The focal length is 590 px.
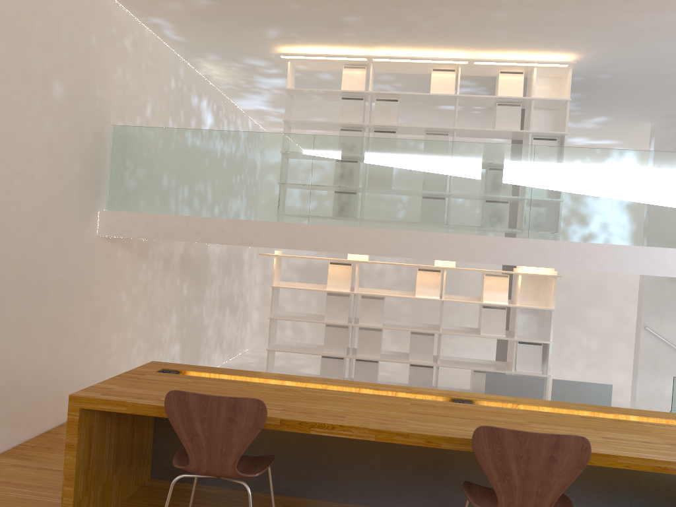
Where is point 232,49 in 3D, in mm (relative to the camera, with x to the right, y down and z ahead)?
(-1112, -2157, 6182)

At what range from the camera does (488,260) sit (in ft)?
15.4

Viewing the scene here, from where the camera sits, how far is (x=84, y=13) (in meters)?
4.67

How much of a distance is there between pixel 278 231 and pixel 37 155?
187 centimetres

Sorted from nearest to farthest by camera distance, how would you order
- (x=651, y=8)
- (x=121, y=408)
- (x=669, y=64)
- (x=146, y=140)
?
(x=121, y=408) < (x=651, y=8) < (x=146, y=140) < (x=669, y=64)

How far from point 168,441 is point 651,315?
6904mm

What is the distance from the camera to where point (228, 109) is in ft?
27.2

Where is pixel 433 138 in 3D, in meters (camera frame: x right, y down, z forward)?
(0.98, -1.18, 6.02)

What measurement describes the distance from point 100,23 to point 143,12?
555 millimetres

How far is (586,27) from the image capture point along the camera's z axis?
4.97 m

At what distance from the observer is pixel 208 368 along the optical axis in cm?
300

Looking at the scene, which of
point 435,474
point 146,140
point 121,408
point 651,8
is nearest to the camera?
point 121,408

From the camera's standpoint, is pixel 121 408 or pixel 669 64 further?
pixel 669 64

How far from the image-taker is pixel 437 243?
474 centimetres

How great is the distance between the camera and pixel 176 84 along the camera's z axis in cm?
651

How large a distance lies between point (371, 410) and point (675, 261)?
3.29 meters

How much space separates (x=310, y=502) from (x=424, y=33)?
4.20 m

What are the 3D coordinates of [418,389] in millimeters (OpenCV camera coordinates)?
(393, 664, 2867)

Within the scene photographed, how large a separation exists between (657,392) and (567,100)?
4367 millimetres

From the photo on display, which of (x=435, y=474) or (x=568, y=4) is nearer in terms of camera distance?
(x=435, y=474)

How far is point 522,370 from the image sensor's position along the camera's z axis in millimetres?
5844

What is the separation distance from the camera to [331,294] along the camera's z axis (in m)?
6.36

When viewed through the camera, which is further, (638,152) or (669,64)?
(669,64)
